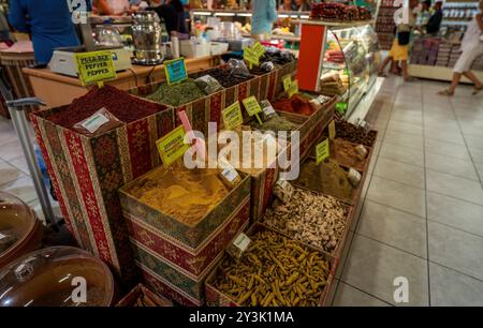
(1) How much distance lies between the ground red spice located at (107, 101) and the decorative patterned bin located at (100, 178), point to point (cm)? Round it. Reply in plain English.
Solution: Straight-line distance, the ground red spice located at (107, 101) to the decorative patterned bin located at (100, 178): 30 cm.
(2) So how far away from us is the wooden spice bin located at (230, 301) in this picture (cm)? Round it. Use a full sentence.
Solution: The wooden spice bin located at (230, 301) lies at roughly 111 cm from the camera.
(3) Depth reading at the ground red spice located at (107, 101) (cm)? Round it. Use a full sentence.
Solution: The ground red spice located at (107, 101) appears at a camera distance of 121 cm.
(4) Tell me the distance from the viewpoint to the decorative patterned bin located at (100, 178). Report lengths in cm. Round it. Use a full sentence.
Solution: The distance from the camera to the decorative patterned bin located at (100, 178) is 107 cm.
